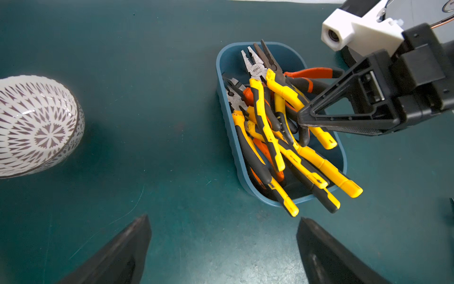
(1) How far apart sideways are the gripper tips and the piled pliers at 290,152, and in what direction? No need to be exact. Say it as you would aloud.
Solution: right three inches
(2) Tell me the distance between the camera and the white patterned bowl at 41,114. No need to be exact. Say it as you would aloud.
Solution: eight inches
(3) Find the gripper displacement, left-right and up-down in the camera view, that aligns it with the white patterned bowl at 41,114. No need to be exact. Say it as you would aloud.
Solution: left ten inches; up one inch
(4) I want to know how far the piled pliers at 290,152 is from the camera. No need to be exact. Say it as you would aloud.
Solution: eight inches
